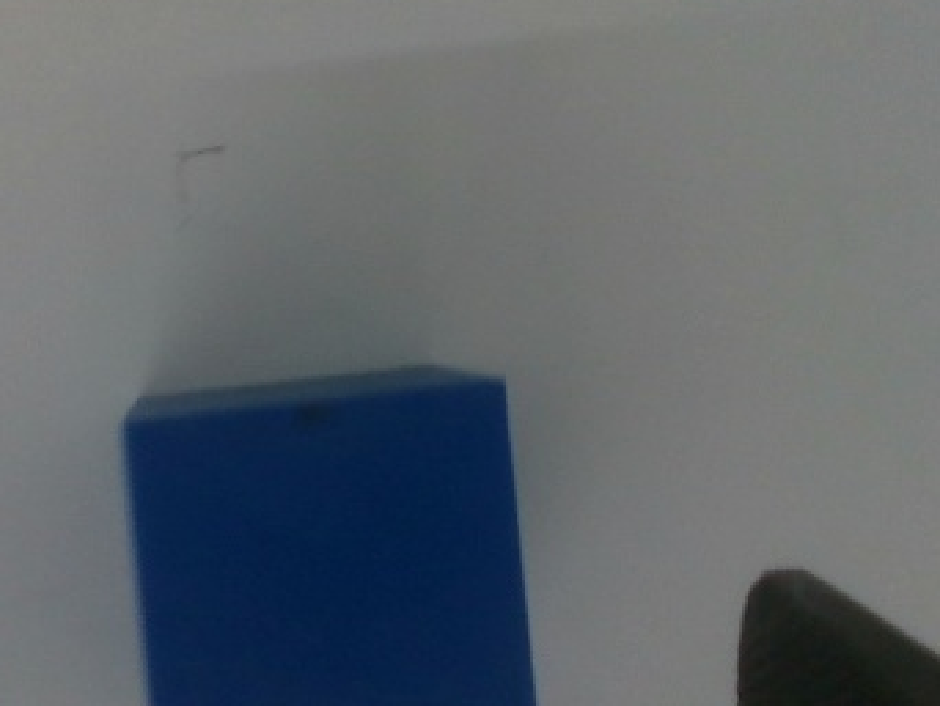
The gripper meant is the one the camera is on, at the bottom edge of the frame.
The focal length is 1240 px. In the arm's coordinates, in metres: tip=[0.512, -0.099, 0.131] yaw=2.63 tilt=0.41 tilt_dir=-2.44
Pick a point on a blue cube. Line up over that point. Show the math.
Blue cube: at (320, 487)
Spot straight below the gripper: (310, 605)
Error right in the image ~ 0.002 m
Error up in the image ~ 0.016 m
Image right, in the arm's axes = (cos(yaw), sin(yaw)) = (cos(2.63), sin(2.63)) = (-0.872, 0.490)
Image up, in the arm's axes = (-sin(yaw), cos(yaw)) = (-0.490, -0.872)
Move = error right * image right + error up * image up = 0.002 * (-0.872, 0.490) + 0.016 * (-0.490, -0.872) = (-0.010, -0.013) m
Goal = tip + move = (0.512, -0.099) + (-0.010, -0.013) = (0.502, -0.112) m
Distance to move = sqrt((-0.010)**2 + (-0.013)**2) = 0.016 m
Lined up to begin with (within 0.02 m)? 0.016 < 0.02, so yes
